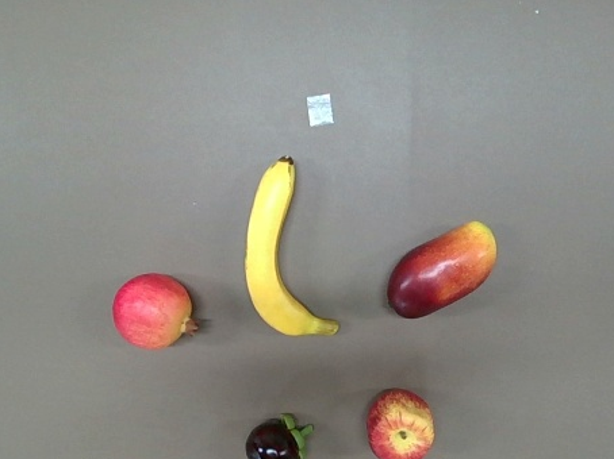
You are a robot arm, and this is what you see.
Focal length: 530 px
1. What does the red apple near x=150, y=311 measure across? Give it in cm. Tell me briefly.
7.6 centimetres wide.
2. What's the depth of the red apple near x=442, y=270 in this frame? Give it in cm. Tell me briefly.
49.6 centimetres or so.
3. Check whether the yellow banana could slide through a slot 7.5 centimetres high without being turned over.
yes
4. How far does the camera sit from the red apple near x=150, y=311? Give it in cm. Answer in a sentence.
Its depth is about 51.1 centimetres.
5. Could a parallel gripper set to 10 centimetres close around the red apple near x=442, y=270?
yes
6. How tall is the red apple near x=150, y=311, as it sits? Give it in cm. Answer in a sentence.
I'd say 6.8 centimetres.
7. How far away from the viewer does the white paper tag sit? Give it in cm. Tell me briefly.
Maybe 53.0 centimetres.
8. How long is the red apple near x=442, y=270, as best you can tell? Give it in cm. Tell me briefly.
Somewhere around 11.2 centimetres.
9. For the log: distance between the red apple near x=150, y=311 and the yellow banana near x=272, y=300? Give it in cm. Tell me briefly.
Roughly 12.1 centimetres.
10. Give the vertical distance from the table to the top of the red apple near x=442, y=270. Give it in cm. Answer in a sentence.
It reaches 5.8 centimetres.
